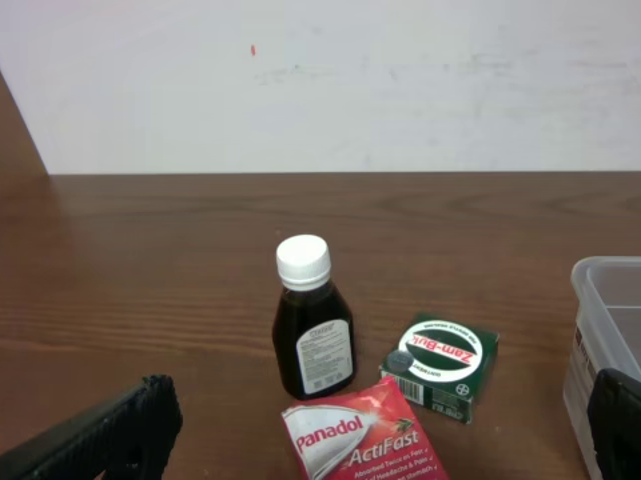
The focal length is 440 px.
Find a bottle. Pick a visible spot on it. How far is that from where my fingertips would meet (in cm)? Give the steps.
Where the fingertips would meet: pixel (370, 394), depth ≈ 9.5 cm
Bottle: pixel (309, 324), depth ≈ 25.6 cm
Forward = object depth − fingertip depth = 25.6 − 9.5 = 16.1 cm
Right of the fingertips ≈ -3.8 cm
Down from the fingertips ≈ 1.5 cm
Distance = √(forward² + right² + down²) = √(16.1² + (-3.8)² + 1.5²) = 16.6 cm
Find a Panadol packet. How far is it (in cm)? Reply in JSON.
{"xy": [363, 440], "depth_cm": 22.6}
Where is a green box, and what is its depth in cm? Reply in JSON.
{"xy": [440, 363], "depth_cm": 28.2}
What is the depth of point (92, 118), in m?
0.61
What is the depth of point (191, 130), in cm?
60.4
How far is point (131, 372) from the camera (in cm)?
31.8
